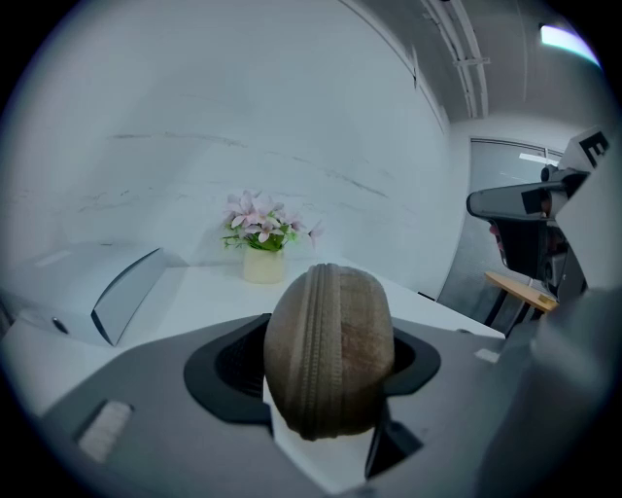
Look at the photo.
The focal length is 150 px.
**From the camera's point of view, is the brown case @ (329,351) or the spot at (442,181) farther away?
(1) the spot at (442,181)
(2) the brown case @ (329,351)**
1

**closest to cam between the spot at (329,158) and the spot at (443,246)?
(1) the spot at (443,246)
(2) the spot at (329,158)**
2

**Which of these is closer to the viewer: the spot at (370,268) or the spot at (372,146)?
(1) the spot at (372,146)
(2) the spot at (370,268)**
1

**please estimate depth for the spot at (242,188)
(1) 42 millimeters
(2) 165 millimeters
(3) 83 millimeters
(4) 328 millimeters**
4

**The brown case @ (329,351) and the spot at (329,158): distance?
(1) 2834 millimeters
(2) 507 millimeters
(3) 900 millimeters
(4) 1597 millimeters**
2

